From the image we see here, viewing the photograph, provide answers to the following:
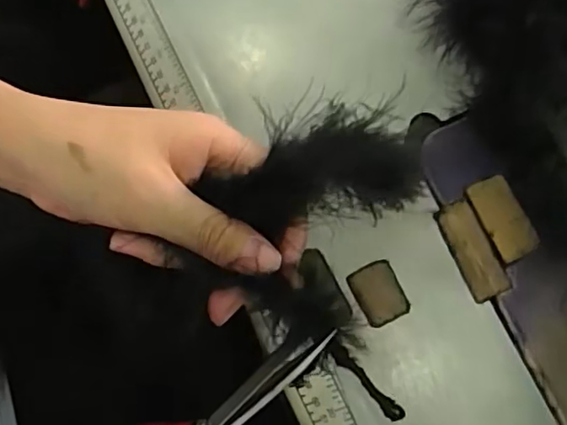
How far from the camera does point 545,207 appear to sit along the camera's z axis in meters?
0.33

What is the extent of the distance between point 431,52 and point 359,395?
203 millimetres

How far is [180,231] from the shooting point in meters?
0.23

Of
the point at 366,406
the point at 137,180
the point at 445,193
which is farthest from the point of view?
the point at 445,193

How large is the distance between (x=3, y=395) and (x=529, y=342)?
1.058ft

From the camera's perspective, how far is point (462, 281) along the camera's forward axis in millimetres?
328

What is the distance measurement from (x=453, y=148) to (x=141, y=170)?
19.6 centimetres

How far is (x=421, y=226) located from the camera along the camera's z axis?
33.2cm

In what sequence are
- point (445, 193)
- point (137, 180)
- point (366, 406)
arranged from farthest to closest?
1. point (445, 193)
2. point (366, 406)
3. point (137, 180)

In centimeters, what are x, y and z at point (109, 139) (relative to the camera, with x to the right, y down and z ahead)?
(-6.9, -2.9, 23.2)

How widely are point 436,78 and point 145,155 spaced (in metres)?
0.20

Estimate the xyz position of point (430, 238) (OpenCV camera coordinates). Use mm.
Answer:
(81, 14, 331)

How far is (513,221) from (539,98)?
2.69 inches

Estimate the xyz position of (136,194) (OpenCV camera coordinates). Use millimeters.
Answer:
(-57, -7, 229)

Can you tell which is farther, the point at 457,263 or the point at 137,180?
the point at 457,263

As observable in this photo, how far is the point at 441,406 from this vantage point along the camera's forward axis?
314mm

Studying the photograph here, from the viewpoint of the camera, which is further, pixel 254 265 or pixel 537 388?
pixel 537 388

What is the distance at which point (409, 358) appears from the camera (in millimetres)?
317

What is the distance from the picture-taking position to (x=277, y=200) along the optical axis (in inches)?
9.54

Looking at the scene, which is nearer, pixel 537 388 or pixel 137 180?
pixel 137 180

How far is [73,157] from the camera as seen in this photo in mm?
229

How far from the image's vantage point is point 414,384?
1.031 ft

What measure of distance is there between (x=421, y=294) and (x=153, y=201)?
16.4cm
